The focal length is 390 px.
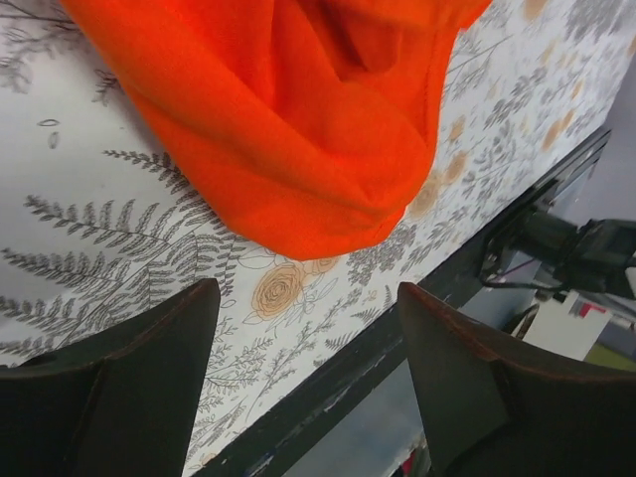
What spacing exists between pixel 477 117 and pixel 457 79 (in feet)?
0.190

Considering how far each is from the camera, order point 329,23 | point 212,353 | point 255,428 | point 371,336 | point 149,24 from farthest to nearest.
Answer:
point 371,336
point 255,428
point 212,353
point 329,23
point 149,24

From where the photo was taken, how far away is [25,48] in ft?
0.351

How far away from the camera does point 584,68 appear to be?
0.430 meters

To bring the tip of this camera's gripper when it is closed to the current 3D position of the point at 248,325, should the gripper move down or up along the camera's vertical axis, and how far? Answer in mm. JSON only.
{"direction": "down", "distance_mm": 32}

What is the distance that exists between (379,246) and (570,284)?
31.7cm

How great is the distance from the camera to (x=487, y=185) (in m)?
0.391

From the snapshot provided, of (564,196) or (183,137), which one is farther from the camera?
(564,196)

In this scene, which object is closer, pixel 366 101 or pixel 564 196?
pixel 366 101

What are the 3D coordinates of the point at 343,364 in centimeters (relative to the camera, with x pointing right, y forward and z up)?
(3.0, 35.5, -11.1)

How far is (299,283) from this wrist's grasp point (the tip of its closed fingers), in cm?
10.0

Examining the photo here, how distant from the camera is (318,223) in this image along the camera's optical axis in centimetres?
19.6

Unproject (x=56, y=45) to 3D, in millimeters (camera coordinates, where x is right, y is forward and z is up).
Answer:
(-73, 111, 57)

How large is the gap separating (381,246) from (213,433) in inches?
6.98

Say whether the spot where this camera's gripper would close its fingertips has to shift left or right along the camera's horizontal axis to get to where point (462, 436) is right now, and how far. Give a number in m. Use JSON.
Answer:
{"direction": "right", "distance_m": 0.035}

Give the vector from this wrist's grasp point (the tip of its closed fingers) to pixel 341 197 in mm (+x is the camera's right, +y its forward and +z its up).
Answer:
(16, 31, 39)

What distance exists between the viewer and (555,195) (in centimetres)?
59.8

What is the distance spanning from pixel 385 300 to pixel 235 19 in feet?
0.887

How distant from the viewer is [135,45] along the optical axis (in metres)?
0.102

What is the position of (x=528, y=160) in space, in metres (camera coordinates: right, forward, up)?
(0.250, 0.443, 0.093)

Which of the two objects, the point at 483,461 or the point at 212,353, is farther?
the point at 212,353

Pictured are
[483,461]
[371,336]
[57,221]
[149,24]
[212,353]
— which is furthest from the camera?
[371,336]

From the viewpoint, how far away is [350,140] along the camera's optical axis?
177mm

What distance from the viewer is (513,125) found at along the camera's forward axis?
367 millimetres

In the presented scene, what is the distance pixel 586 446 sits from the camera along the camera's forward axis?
0.052 metres

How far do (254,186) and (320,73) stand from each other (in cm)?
5.1

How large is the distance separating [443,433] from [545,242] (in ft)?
1.559
